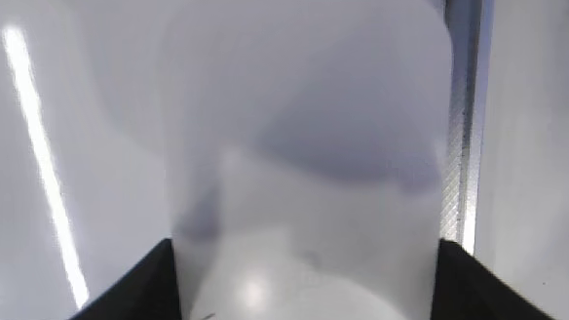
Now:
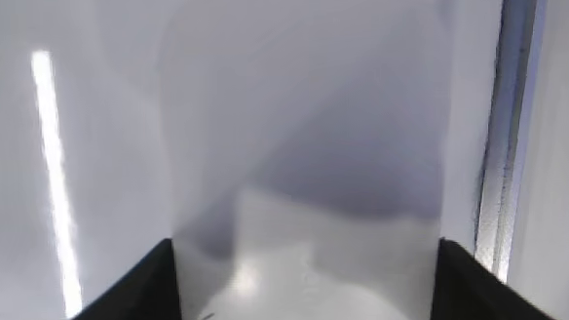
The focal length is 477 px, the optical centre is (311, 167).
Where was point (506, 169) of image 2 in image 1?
[466, 115]
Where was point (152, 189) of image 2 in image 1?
[73, 169]
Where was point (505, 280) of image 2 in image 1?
[475, 239]
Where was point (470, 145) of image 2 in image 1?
[424, 92]
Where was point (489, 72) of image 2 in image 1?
[440, 3]
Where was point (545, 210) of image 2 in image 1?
[514, 158]
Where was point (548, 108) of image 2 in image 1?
[511, 41]
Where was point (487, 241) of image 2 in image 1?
[451, 198]
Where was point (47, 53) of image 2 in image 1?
out of view
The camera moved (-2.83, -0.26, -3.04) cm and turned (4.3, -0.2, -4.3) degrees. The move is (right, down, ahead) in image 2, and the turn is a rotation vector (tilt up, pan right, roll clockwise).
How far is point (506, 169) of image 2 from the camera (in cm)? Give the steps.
In image 1: (466, 115)
Lens distortion: small
With the camera's turn undone = (466, 115) rotated by (-4.3, 0.2, 4.3) degrees = (469, 163)
Disparity in x = 469 - 506 = -37 px
Pixels from centre = 469 - 311 = 158 px
Depth = (focal length * move right - pixels from centre * move ahead) / disparity = (477 * (-2.83) - 158 * (-3.04)) / (-37) = (-1349.91 - (-480.32)) / (-37) = -869.59 / (-37) = 23.5 cm
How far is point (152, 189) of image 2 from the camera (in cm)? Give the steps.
In image 1: (73, 169)
Lens distortion: small
With the camera's turn undone = (73, 169) rotated by (-4.3, 0.2, 4.3) degrees = (74, 187)
Disparity in x = 74 - 152 = -78 px
Pixels from centre = 74 - 311 = -237 px
Depth = (focal length * move right - pixels from centre * move ahead) / disparity = (477 * (-2.83) - (-237) * (-3.04)) / (-78) = (-1349.91 - 720.48) / (-78) = -2070.39 / (-78) = 26.5 cm
